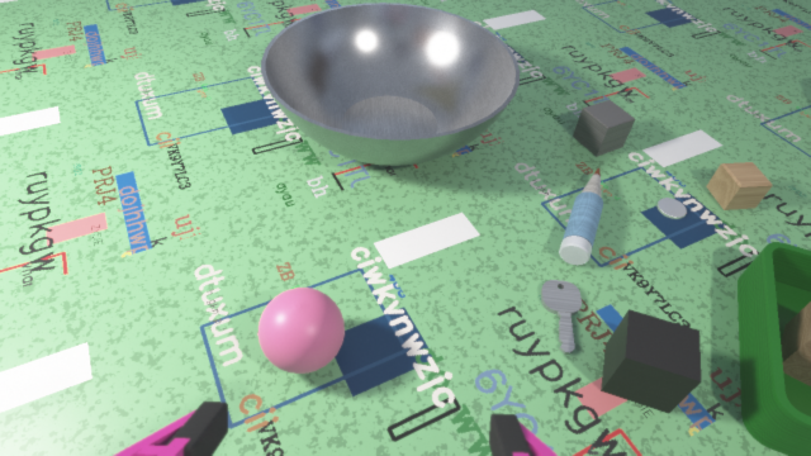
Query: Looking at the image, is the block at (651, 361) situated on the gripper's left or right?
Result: right
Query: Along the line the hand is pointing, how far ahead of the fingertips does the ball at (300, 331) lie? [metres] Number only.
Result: 0.119
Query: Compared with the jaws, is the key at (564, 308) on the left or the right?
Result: right
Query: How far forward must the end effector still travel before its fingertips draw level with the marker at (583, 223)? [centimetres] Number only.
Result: 21.3
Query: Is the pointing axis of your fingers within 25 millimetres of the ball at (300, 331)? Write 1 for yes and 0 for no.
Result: 0
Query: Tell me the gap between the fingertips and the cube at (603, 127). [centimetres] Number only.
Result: 33.1
